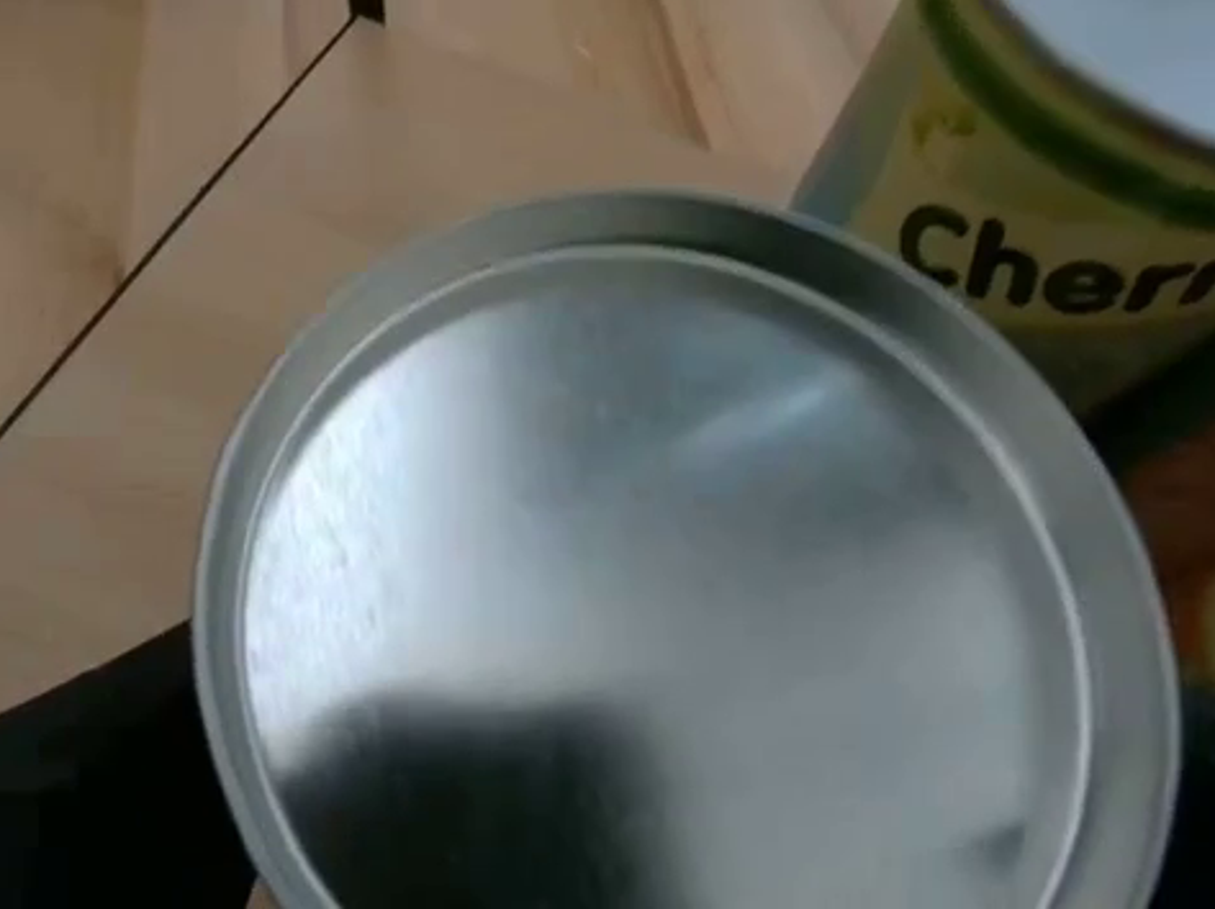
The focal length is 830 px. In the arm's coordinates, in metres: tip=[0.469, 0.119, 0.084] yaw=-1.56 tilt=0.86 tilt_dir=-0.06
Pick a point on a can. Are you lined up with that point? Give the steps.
Can: pixel (1059, 101)
Going straight down, the gripper lands at: (606, 594)
Error right in the image ≈ 0.043 m
Error up in the image ≈ 0.041 m
Image right, in the arm's axes = (cos(yaw), sin(yaw)) = (cos(-1.56), sin(-1.56)) = (0.011, -1.000)
Image up, in the arm's axes = (-sin(yaw), cos(yaw)) = (1.000, 0.011)
Move = error right · image right + error up · image up = 0.043 · (0.011, -1.000) + 0.041 · (1.000, 0.011) = (0.041, -0.043) m
Target = tip + move = (0.469, 0.119) + (0.041, -0.043) = (0.510, 0.076) m
Distance to move = √(0.041² + (-0.043)²) = 0.059 m
Lined up (within 0.02 m)? 0.059 ≥ 0.02, so no
